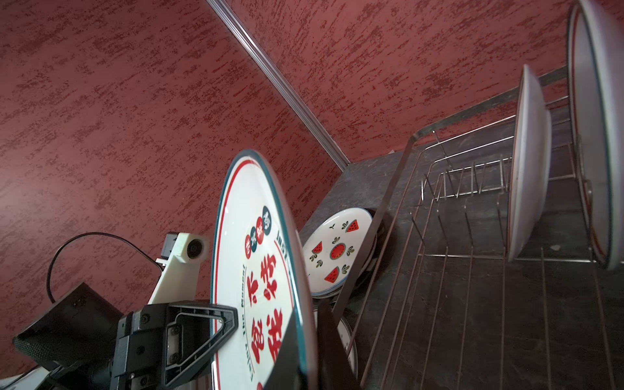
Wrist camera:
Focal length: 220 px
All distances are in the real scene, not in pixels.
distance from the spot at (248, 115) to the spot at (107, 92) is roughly 363 mm
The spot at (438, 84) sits 477 mm from the camera.
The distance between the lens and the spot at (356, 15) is 480 mm.
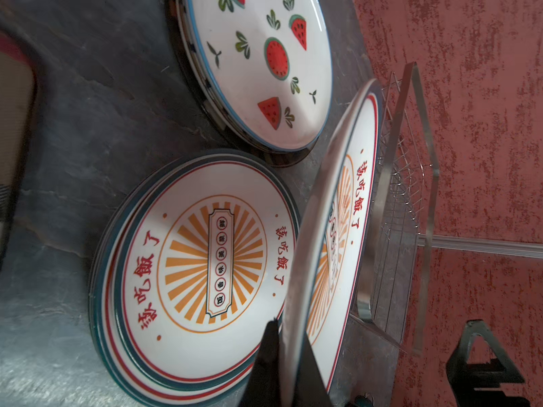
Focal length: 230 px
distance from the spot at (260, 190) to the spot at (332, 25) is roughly 348 mm
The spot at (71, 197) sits 158 mm from the camera.
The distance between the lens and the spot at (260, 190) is 237 mm.
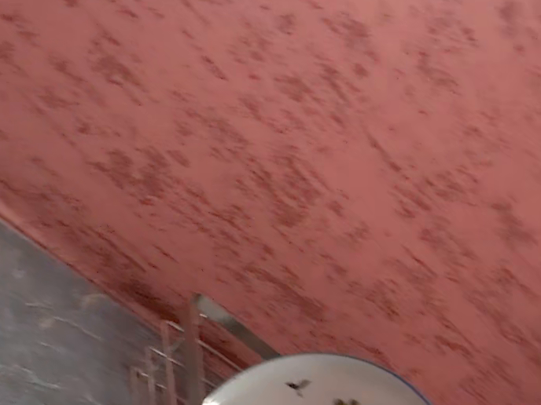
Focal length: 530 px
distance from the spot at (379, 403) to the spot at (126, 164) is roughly 289 mm
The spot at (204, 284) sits 588 mm from the camera.
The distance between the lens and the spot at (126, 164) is 499 mm.
